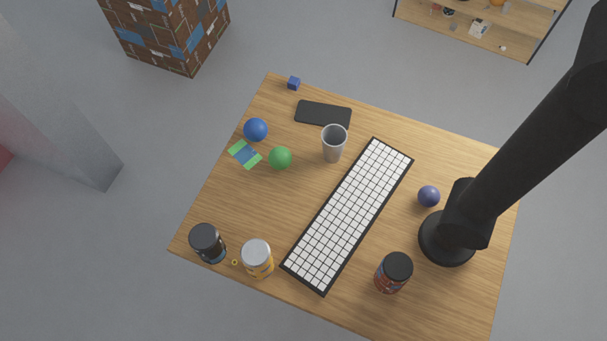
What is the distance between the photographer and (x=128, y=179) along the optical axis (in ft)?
6.298

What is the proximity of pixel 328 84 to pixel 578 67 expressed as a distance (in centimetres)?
171.3

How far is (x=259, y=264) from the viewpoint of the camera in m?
0.936

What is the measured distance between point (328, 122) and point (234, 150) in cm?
27.1

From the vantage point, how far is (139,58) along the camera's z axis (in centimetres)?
218.9

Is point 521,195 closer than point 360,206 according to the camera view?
Yes

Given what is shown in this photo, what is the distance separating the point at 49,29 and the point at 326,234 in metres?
2.065

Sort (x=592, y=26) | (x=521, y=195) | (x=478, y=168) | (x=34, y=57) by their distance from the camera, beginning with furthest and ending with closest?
1. (x=34, y=57)
2. (x=478, y=168)
3. (x=521, y=195)
4. (x=592, y=26)

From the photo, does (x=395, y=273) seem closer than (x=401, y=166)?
Yes

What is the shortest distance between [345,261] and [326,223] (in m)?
0.103

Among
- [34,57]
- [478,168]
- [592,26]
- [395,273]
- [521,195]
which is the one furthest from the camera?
[34,57]

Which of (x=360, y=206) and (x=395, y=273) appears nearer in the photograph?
(x=395, y=273)

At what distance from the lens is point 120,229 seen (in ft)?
5.966

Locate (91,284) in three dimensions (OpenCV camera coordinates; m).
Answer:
(-0.828, 0.445, 1.720)

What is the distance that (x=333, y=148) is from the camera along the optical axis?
1.084 meters

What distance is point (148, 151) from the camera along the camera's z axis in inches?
78.01

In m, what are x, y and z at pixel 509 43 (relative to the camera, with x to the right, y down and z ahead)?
(1.037, -0.641, 2.227)

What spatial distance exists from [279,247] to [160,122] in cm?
121.8

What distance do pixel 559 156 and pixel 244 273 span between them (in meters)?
0.715

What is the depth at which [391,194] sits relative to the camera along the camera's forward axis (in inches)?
44.15

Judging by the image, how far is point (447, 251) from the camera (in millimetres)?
1031

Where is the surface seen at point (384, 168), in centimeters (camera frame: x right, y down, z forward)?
(21.1, -0.6, 115.1)

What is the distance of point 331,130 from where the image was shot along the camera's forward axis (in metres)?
1.121
